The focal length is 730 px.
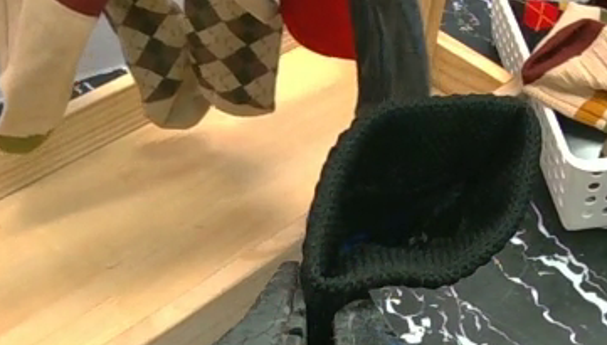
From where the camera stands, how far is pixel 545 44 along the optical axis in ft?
1.765

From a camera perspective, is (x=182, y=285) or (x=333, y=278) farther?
(x=182, y=285)

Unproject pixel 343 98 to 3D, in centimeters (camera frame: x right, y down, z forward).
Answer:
(3.8, -6.7, 66.4)

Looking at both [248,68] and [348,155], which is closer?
[348,155]

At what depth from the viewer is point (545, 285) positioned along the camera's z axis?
0.519 meters

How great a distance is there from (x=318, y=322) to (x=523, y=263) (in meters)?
0.443

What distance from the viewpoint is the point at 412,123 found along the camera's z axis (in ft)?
0.483

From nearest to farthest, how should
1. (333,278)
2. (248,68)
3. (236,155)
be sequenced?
(333,278) → (248,68) → (236,155)

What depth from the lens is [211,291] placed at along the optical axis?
18.23 inches

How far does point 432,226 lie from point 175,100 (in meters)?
0.416

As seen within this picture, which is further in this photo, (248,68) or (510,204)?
(248,68)

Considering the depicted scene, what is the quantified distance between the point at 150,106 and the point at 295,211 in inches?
5.33

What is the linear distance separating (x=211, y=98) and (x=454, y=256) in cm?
41.7

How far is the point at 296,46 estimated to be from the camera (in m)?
0.717

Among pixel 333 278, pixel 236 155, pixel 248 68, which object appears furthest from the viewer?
pixel 236 155

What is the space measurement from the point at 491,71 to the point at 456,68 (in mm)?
37

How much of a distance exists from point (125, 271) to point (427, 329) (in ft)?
0.729

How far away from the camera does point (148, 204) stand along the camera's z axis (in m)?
0.579

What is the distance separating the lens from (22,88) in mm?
489

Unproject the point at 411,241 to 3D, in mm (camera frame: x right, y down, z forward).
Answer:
(22, 14, 149)

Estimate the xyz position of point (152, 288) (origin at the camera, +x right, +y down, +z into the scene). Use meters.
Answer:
(-0.108, 0.083, 0.523)

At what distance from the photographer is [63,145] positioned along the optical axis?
1.972 ft

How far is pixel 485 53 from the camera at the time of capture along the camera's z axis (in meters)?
0.721
